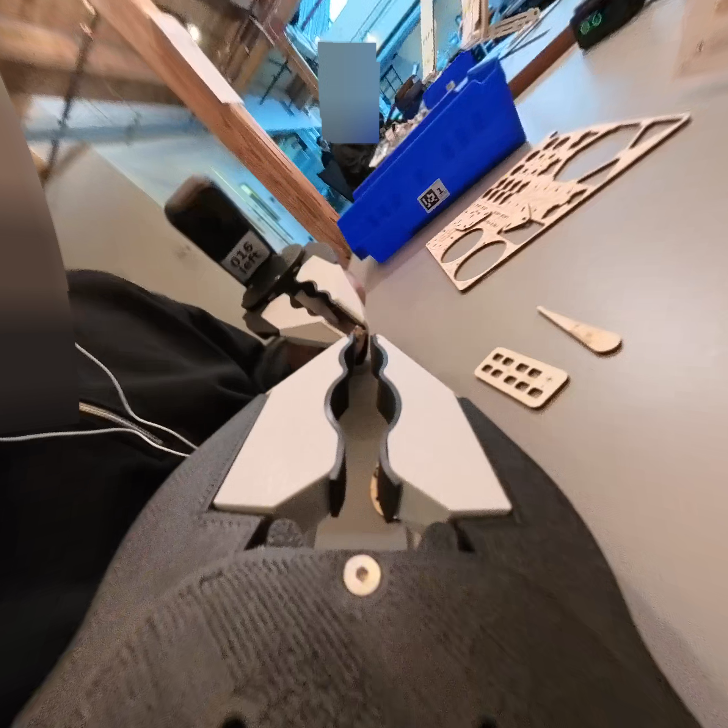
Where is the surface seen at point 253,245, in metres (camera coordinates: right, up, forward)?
(-0.096, 0.103, 0.266)

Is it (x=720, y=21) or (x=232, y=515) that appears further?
(x=720, y=21)

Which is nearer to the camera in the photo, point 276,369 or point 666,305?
point 666,305

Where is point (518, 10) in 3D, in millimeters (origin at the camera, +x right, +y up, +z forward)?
(1662, 3797, 3276)

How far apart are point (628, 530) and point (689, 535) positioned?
0.015 m

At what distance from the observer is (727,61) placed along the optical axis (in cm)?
19.7

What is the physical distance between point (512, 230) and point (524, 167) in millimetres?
131

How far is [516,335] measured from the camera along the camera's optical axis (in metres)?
0.199

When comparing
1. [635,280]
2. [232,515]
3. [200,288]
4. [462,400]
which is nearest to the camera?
[232,515]

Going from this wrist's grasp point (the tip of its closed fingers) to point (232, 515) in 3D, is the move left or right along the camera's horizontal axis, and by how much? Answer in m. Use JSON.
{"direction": "left", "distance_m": 0.027}

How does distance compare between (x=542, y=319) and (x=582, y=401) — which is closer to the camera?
(x=582, y=401)

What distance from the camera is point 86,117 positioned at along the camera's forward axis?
126.03 inches

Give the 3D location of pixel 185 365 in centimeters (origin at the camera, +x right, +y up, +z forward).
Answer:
(-18.9, -0.2, 32.3)

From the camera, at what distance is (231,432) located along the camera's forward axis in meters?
0.082

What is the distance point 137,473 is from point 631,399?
30.5cm

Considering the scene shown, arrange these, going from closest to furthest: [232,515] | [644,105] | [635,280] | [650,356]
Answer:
[232,515]
[650,356]
[635,280]
[644,105]

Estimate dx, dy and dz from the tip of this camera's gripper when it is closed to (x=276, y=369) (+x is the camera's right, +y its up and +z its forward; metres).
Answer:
(-0.113, -0.021, 0.242)

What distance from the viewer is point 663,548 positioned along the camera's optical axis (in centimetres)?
9.6

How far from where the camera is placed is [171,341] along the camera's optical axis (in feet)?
1.123

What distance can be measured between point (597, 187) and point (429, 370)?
0.189 m

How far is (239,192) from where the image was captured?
4873 mm

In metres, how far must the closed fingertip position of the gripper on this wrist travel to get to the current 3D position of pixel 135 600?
0.121

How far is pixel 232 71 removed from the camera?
4.787 meters

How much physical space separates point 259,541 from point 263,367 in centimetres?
37.5

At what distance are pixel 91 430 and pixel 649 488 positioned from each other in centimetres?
31.3

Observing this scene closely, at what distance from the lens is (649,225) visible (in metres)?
0.180

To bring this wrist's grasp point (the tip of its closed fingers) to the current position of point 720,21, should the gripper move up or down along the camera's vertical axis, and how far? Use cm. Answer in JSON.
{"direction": "up", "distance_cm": 20.2}
